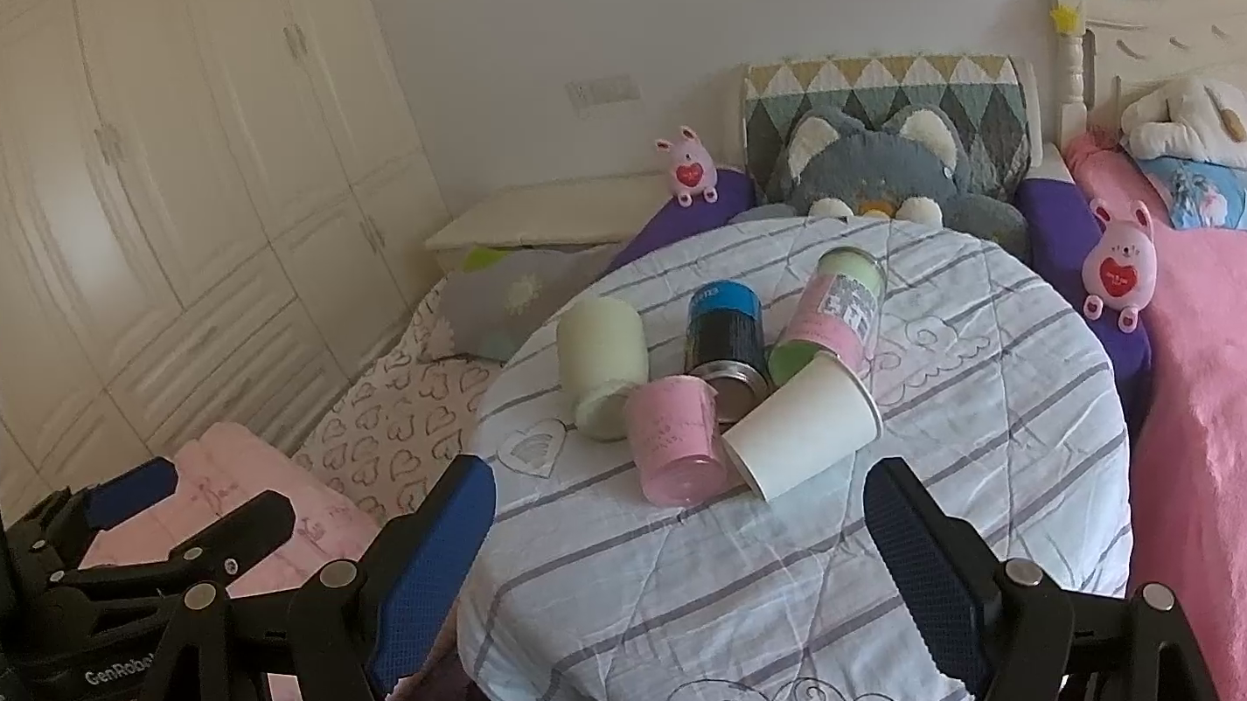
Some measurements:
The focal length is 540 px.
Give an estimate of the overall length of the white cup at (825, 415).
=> 4 inches
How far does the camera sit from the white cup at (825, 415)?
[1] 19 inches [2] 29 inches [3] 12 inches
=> [3] 12 inches
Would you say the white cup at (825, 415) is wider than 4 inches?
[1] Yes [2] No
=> [2] No
